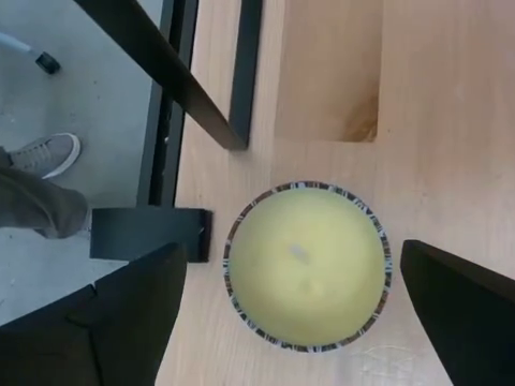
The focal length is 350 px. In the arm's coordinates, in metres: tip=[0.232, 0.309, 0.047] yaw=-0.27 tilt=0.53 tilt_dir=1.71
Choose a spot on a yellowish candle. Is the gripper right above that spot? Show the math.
Yellowish candle: at (308, 264)
Going straight down, the gripper lands at: (298, 253)
Offset right in the picture ≈ 0.003 m
Offset up in the picture ≈ -0.004 m
Picture right, in the arm's axes = (cos(yaw), sin(yaw)) = (cos(-0.27), sin(-0.27)) = (0.964, -0.267)
Picture up, in the arm's axes = (-sin(yaw), cos(yaw)) = (0.267, 0.964)
Move = offset right * picture right + offset up * picture up = 0.003 * (0.964, -0.267) + (-0.004) * (0.267, 0.964) = (0.002, -0.005) m
New position = tip + move = (0.232, 0.309) + (0.002, -0.005) = (0.234, 0.304) m
Distance to move = sqrt(0.002^2 + (-0.005)^2) = 0.005 m
Lined up (within 0.02 m)? 0.005 < 0.02, so yes
